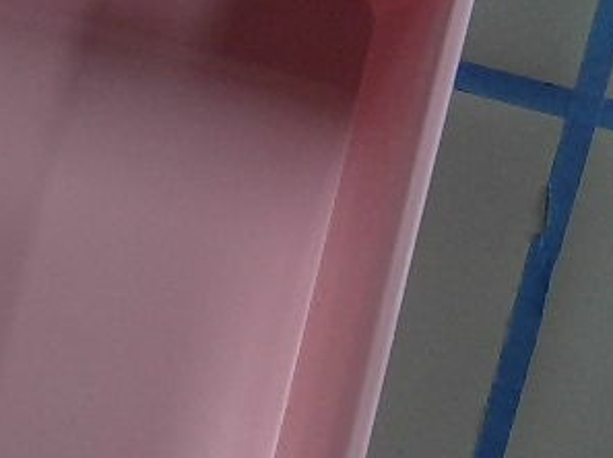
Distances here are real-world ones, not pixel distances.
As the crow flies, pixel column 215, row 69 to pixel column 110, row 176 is 52 mm.
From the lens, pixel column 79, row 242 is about 324 mm away.
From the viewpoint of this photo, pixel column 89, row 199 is 324 mm away.
